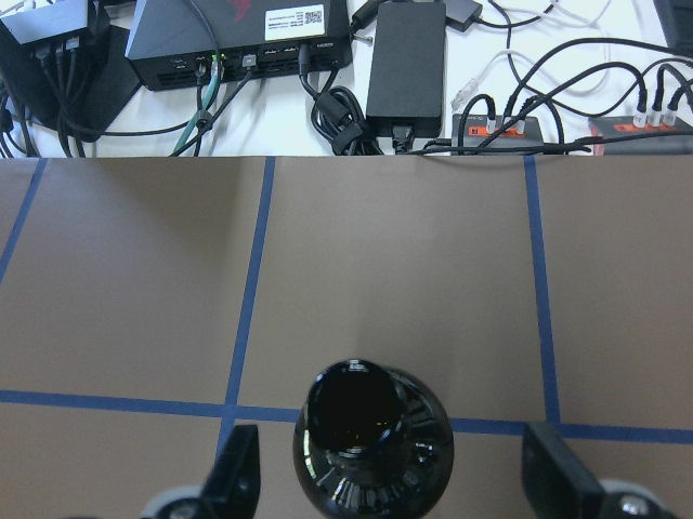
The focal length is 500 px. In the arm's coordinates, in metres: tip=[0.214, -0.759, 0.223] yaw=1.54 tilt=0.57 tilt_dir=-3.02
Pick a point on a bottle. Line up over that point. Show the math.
Bottle: pixel (374, 448)
Spot straight below the gripper: (388, 440)
Error right in the picture ≈ -0.003 m
Error up in the picture ≈ -0.005 m
Picture right, in the arm's axes = (cos(yaw), sin(yaw)) = (cos(1.54), sin(1.54)) = (0.031, 1.000)
Picture up, in the arm's axes = (-sin(yaw), cos(yaw)) = (-1.000, 0.031)
Move = error right * picture right + error up * picture up = -0.003 * (0.031, 1.000) + (-0.005) * (-1.000, 0.031) = (0.005, -0.003) m
New position = tip + move = (0.214, -0.759) + (0.005, -0.003) = (0.219, -0.762) m
Length of the move = sqrt(0.005^2 + (-0.003)^2) = 0.006 m
Lined up to begin with (within 0.02 m)? 0.006 < 0.02, so yes
